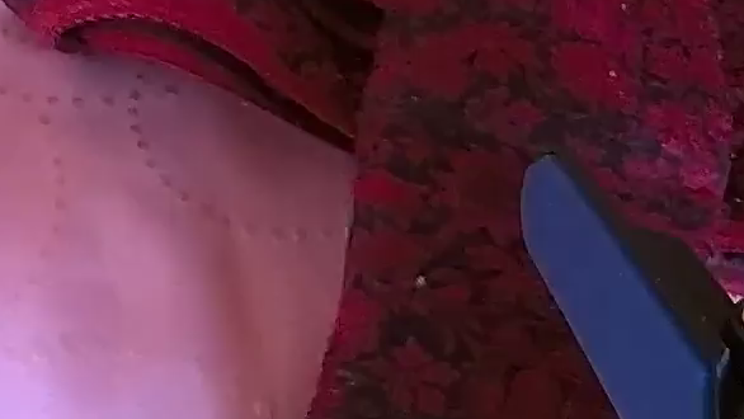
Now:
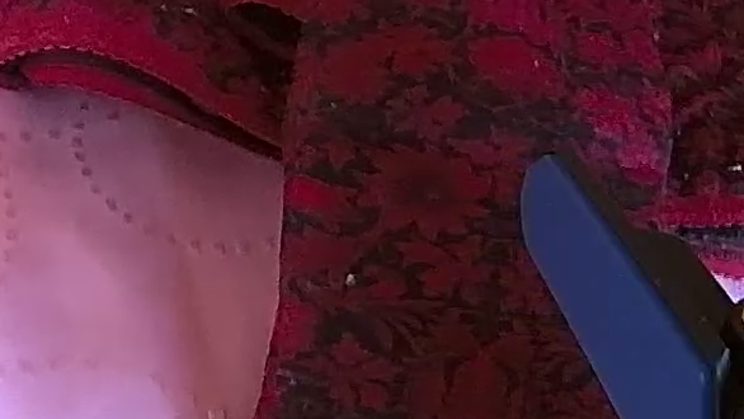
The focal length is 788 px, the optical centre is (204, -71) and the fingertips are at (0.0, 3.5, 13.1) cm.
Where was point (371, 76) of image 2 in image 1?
[453, 72]
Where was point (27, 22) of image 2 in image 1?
out of view
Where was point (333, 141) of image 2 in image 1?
[411, 136]
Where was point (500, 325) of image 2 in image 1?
[560, 336]
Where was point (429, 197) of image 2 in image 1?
[502, 201]
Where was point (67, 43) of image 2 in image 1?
[142, 11]
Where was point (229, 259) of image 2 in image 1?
[284, 247]
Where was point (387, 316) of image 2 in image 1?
[452, 320]
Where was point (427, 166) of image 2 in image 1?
[501, 169]
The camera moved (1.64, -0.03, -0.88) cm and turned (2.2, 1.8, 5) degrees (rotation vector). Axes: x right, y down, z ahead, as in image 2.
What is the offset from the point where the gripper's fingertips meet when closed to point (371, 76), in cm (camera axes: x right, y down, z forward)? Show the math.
In image 1: (453, 72)
Lens distortion: too large to triangulate
Depth by eye ≈ 20.0 cm
Right of the camera ≈ 4.4 cm
Down from the camera ≈ 3.8 cm
Offset = (right, down, depth) - fingertips = (4.4, 3.8, 20.0) - (0.0, 3.5, 13.1) = (4.4, 0.3, 6.9) cm
Would closing now pinch that exact spot? no
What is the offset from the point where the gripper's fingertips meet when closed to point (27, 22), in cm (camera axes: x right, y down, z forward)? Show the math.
In image 1: out of view, so can't triangulate
Depth by eye ≈ 21.3 cm
Right of the camera = (x - centre x) * depth / focal length = (27 - 204) * 21.3 / 788 = -4.8 cm
Down from the camera = (y - centre y) * depth / focal length = (22 - (-71)) * 21.3 / 788 = 2.5 cm
Offset = (right, down, depth) - fingertips = (-4.8, 2.5, 21.3) - (0.0, 3.5, 13.1) = (-4.8, -1.0, 8.2) cm
Would closing now pinch that exact spot? no
